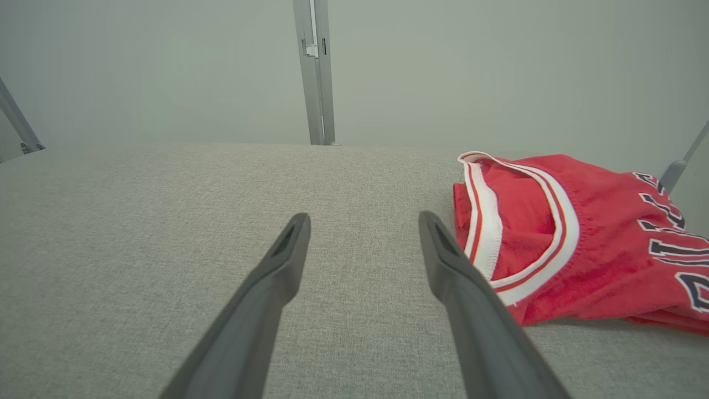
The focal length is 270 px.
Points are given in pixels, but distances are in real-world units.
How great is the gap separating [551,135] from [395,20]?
1.620 feet

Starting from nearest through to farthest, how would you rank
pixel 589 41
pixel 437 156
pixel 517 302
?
1. pixel 517 302
2. pixel 437 156
3. pixel 589 41

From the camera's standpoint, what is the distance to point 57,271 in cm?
23.6

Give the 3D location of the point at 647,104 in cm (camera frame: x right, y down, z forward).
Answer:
(72.6, -23.4, 63.0)

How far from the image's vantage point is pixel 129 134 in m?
0.781

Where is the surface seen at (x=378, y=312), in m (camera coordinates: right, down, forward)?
(0.018, 0.083, 0.198)

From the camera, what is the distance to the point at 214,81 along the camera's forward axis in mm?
679

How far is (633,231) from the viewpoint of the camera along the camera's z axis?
20.0 centimetres

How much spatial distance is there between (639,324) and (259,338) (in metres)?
0.272

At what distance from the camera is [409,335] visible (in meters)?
0.186

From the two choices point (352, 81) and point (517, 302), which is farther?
point (352, 81)

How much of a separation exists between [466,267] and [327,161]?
322 millimetres

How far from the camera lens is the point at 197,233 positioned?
10.56 inches

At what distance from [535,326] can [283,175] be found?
300 millimetres

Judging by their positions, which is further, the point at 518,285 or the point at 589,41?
the point at 589,41

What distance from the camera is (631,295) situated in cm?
18.3

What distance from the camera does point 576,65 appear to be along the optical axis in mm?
594

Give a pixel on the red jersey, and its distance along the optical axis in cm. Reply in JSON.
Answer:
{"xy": [604, 250], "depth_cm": 19.3}
